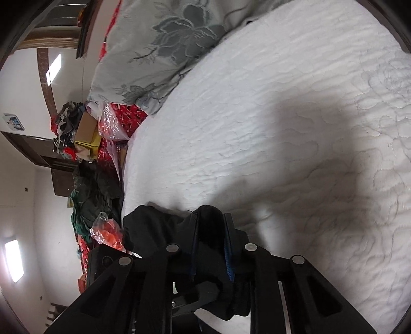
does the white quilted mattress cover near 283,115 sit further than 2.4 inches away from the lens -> Yes
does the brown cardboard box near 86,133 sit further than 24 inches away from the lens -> Yes
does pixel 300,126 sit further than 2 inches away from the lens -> Yes
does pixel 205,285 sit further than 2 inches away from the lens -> Yes
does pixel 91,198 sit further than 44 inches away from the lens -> No
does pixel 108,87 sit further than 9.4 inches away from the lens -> Yes
